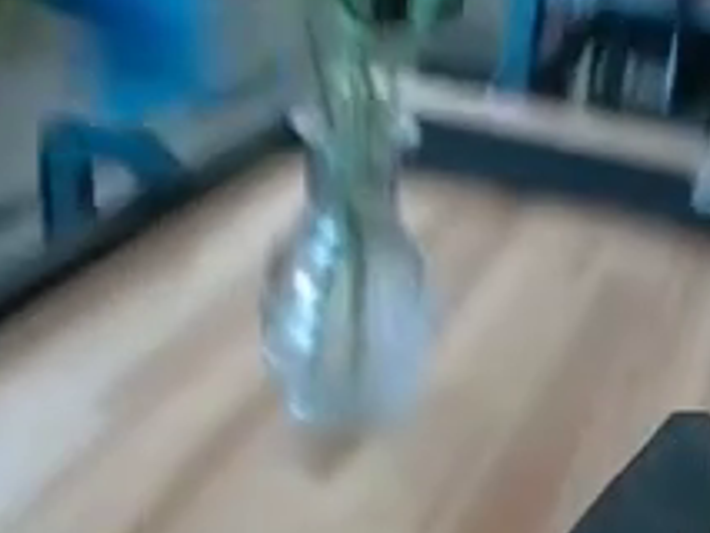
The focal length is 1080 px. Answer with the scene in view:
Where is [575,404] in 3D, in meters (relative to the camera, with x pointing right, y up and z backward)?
(0.104, -0.066, -0.508)

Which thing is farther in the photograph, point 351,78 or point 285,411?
point 285,411

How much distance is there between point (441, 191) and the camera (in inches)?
29.03

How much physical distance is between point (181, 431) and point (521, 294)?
0.694 feet

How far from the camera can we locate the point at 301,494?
0.450m

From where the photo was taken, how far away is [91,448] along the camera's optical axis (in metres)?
0.479

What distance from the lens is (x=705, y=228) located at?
0.695 metres

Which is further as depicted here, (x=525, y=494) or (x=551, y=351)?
(x=551, y=351)

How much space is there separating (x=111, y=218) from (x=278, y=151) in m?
0.166

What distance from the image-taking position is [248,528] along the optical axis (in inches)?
16.99

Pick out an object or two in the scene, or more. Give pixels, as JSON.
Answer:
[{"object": "clear vase", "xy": [348, 308]}]

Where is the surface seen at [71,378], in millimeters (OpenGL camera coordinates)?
(-121, -50, -526)

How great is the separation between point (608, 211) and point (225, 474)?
0.360m

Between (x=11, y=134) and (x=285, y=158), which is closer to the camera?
(x=285, y=158)

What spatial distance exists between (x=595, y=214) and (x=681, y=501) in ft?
2.132

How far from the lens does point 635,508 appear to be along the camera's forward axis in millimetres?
79

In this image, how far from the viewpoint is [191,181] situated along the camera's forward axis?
70.5 cm

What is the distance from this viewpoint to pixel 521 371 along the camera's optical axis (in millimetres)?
536
